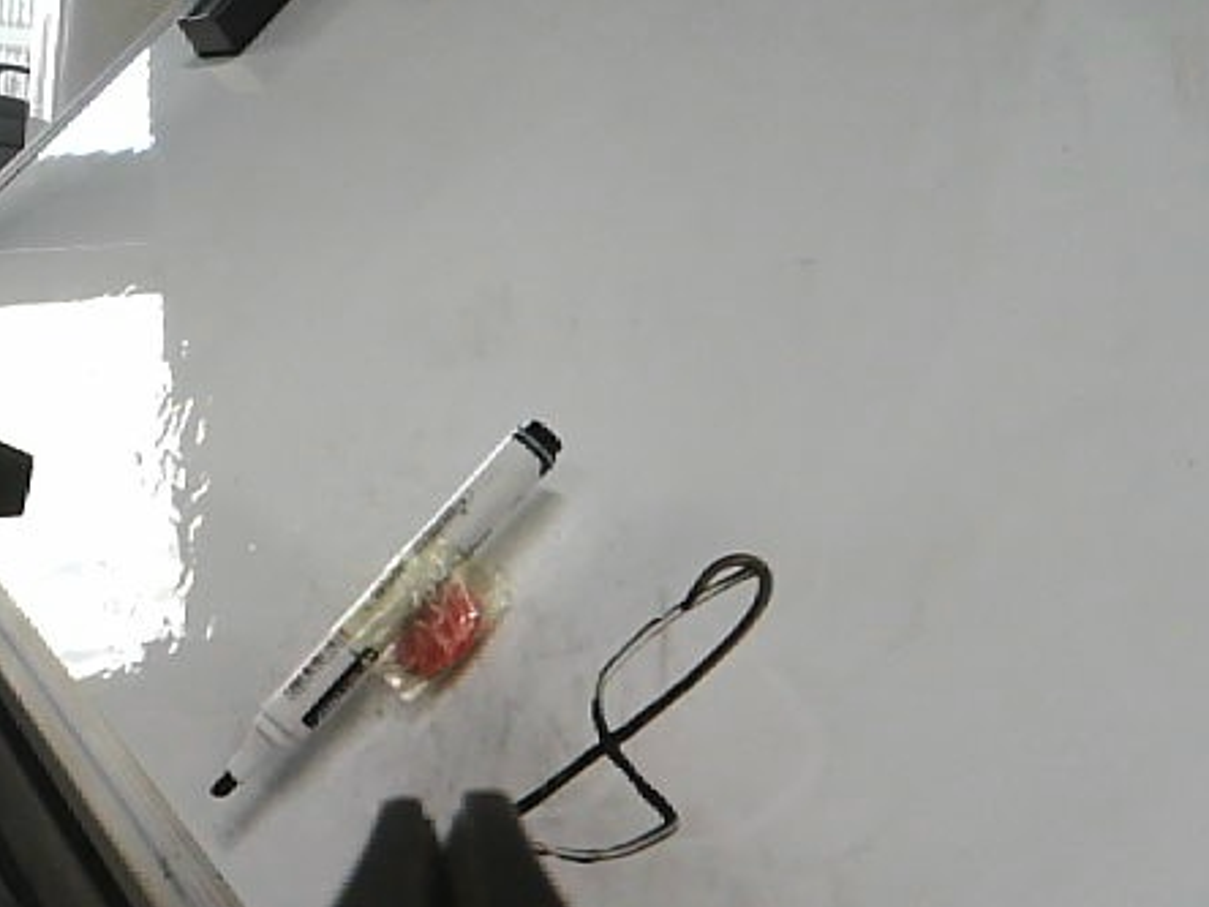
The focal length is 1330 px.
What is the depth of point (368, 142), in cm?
63.0
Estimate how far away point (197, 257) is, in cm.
66.2
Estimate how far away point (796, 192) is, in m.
0.426
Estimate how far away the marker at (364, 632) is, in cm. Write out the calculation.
Real span ≈ 13.9 cm
Opposite edges: (216, 796), (549, 429)
Span in the image = √((549 - 216)² + (796 - 429)²) = 496 px
Depth = focal length · real span / span in the image = 1330 · 13.9 / 496 = 37.3 cm
